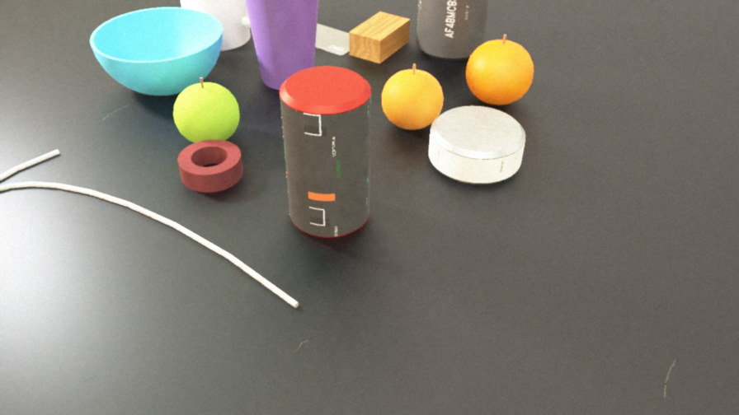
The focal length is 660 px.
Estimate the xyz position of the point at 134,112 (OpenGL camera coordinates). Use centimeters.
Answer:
(-24.0, 9.7, -67.8)

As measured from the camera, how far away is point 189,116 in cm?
59.7

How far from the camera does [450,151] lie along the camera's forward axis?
576mm

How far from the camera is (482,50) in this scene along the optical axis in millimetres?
669

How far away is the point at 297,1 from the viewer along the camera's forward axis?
2.127ft

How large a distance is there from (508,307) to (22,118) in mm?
512

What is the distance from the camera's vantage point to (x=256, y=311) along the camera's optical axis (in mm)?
472

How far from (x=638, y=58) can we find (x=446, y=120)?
319mm

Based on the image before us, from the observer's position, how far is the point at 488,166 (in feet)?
1.881

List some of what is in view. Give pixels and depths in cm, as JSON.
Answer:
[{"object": "can", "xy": [476, 145], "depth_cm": 57.6}, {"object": "block", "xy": [378, 37], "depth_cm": 75.6}]

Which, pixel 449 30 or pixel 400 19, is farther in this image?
pixel 400 19

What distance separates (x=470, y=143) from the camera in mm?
578

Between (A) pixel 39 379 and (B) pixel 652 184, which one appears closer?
(A) pixel 39 379

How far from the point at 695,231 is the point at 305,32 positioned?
0.410 metres

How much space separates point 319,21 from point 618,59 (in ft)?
1.218

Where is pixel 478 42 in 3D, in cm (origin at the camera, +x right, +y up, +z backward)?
(12.6, 19.1, -76.8)

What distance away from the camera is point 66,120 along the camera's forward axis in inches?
26.17

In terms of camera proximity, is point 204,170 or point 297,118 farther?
point 204,170
